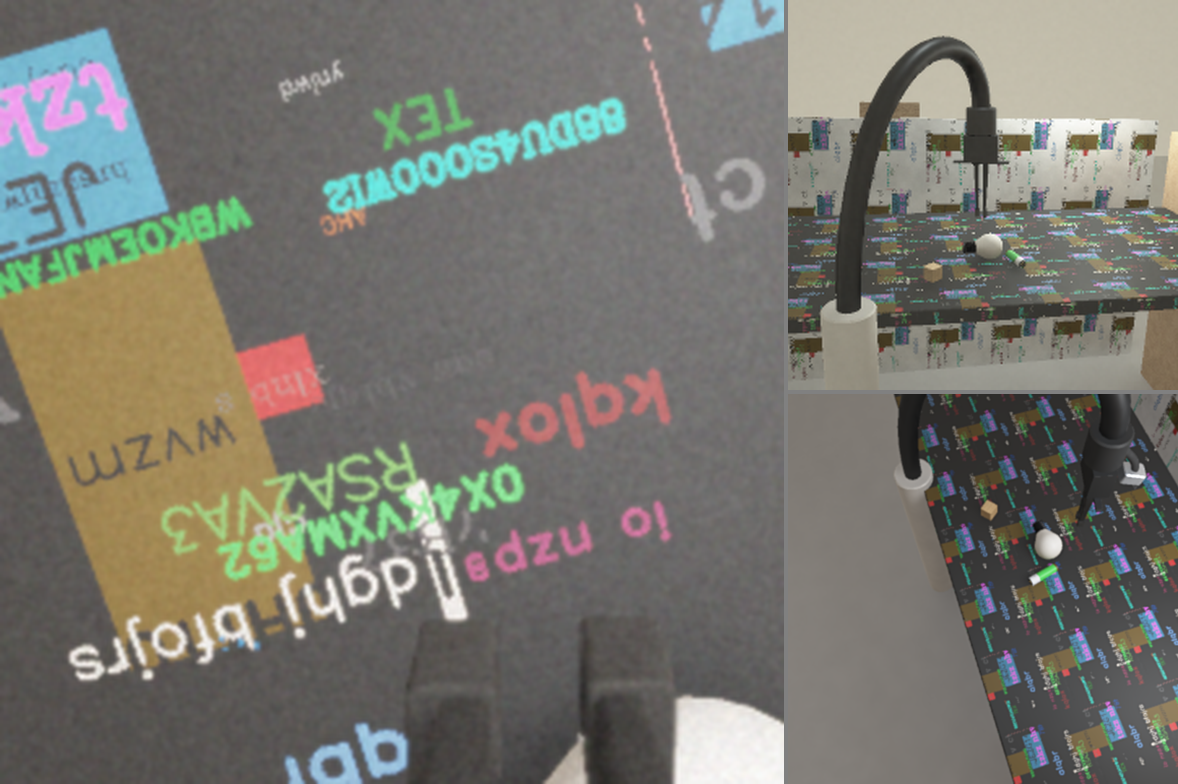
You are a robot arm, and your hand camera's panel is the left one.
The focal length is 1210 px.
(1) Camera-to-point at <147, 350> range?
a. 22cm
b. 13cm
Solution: a
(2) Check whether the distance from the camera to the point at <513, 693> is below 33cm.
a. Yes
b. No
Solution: a
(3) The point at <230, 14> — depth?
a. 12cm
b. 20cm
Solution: b
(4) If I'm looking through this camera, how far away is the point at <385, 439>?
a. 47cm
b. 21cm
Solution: b
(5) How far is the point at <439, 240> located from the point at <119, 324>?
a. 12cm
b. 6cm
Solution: b
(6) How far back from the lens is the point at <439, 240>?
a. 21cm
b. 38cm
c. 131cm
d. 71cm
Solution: a
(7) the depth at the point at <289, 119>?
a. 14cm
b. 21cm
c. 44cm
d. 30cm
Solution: b
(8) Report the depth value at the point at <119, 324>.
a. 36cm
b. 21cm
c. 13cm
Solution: b
